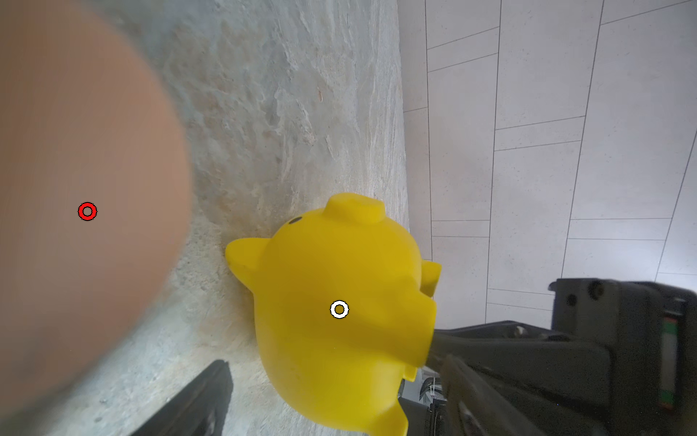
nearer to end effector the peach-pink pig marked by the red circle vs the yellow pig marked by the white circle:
The yellow pig
